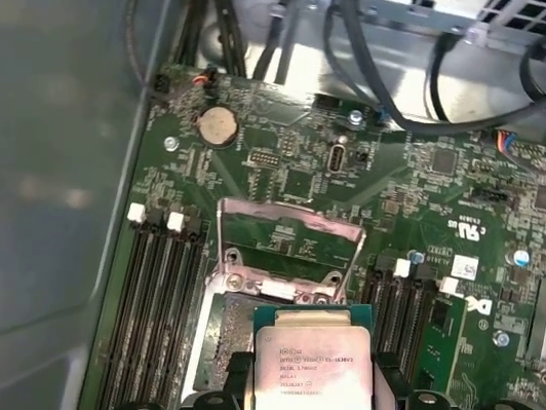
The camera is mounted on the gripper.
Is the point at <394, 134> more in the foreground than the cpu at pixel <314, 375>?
No.
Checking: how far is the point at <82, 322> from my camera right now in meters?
About 0.209 m.
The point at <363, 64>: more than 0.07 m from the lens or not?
Yes.
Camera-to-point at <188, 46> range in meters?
About 0.242 m.
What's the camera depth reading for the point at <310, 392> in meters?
About 0.148 m.
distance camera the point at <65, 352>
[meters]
About 0.200 m.
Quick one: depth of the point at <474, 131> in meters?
About 0.215 m.
